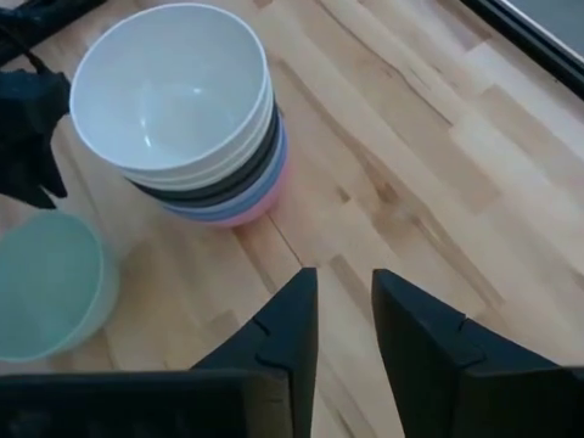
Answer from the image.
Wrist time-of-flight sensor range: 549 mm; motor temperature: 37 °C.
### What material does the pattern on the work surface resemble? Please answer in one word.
Wood

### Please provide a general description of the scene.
A stack of bowls in several colours stands on a light wooden surface, with a separate pale green bowl nearby. The dark fingers of a gripper extend into view from the bottom edge, and another dark mechanical part is visible at the left.

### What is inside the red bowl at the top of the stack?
The top bowl is white and empty.

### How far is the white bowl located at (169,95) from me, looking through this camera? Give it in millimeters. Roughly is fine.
369 mm.

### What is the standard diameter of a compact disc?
A standard compact disc has a diameter of 120 millimetres.

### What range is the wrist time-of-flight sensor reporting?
The wrist time-of-flight sensor is reporting a range of 549 mm.

